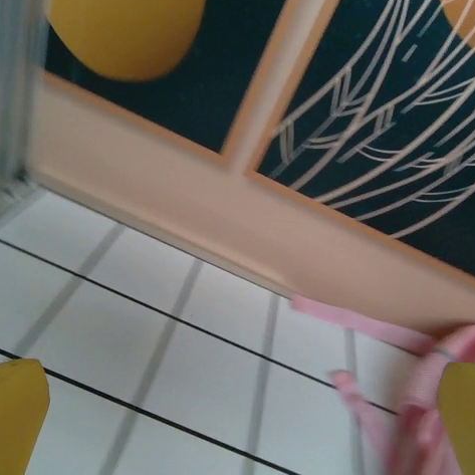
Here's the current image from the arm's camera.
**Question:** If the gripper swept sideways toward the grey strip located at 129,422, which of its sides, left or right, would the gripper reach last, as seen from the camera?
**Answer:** Left.

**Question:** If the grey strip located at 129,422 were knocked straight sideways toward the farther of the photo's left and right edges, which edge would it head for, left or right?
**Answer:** Right.

